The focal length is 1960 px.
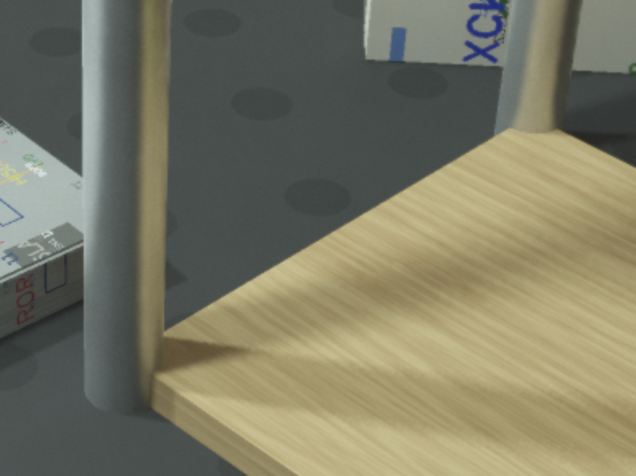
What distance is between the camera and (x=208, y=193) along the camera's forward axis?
22.60 inches

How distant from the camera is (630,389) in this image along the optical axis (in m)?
0.497

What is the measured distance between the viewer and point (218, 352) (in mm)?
498

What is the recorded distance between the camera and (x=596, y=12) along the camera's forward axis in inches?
24.82

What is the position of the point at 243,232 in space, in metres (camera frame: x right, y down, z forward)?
(-0.021, -0.002, 0.559)

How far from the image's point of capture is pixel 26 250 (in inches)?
20.23

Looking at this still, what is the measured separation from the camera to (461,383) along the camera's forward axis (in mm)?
494

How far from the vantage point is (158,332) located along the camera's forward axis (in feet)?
1.588

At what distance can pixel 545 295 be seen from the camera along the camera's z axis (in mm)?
527

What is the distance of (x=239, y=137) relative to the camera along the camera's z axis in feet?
1.967
